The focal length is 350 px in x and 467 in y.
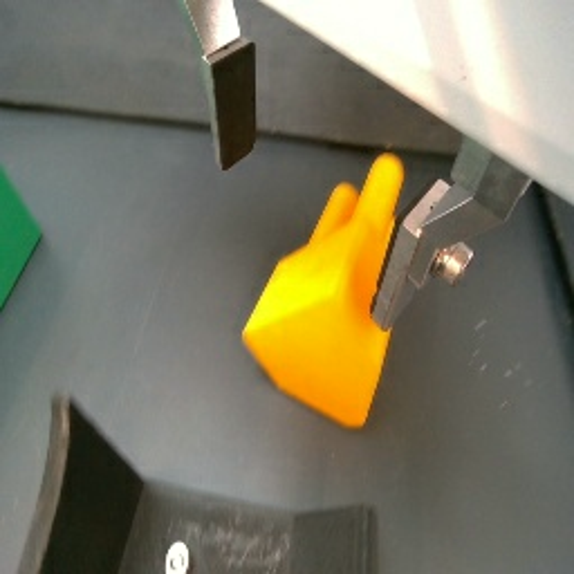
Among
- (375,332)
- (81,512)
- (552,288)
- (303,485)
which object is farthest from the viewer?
(552,288)

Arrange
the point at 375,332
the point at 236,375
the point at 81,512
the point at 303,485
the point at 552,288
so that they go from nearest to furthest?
the point at 81,512, the point at 375,332, the point at 303,485, the point at 236,375, the point at 552,288

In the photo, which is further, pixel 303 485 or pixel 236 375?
pixel 236 375

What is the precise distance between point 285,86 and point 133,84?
5.13 inches

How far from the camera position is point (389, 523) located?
15.7 centimetres

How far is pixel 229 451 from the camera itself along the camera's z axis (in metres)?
0.173

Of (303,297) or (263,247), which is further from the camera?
(263,247)

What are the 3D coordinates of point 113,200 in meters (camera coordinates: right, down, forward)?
(-0.124, -0.050, 0.260)

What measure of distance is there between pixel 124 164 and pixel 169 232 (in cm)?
7.5

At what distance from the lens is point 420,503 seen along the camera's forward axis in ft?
0.526

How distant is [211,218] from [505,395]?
0.643 ft

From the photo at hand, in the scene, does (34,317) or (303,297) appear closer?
(303,297)

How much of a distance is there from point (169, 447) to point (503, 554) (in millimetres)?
156

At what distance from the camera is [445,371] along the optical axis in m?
0.190

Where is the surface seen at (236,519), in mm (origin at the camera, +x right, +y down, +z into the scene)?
(-19, 75, 153)

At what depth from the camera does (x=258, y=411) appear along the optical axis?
183 millimetres

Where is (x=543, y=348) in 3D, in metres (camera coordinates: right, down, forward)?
(0.148, 0.025, 0.195)

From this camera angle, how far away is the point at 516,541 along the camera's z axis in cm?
15.2

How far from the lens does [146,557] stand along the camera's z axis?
14.7 cm

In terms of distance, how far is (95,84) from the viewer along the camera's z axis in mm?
299

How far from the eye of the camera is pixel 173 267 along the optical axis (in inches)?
8.99

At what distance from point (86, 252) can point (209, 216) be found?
8.5 cm

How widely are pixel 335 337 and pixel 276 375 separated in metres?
0.047
